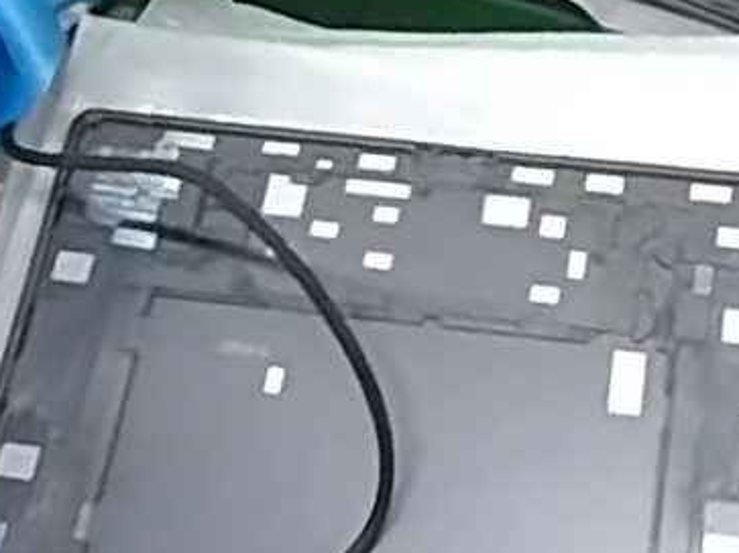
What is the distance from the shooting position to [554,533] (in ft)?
1.39

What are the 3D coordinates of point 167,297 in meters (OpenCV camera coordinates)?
(-0.067, 0.007, 0.469)

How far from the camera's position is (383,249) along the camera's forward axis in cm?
46.2

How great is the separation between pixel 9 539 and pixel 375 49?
0.684 feet

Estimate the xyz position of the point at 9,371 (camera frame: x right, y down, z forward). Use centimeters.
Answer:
(-11.9, 3.1, 47.2)

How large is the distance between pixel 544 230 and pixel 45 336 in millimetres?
174

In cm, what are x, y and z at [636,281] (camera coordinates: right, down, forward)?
(9.0, 0.2, 44.2)

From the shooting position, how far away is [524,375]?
440 mm

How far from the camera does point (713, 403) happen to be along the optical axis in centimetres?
42.3

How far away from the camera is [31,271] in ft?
1.57

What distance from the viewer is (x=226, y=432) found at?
45.3 centimetres

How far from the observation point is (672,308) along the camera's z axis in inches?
17.15

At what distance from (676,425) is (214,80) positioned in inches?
8.20

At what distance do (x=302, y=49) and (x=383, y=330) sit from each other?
116 mm

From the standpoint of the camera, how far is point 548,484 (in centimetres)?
42.9

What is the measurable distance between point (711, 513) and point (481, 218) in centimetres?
12.5

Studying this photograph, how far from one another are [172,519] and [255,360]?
0.184ft

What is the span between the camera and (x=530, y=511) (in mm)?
428
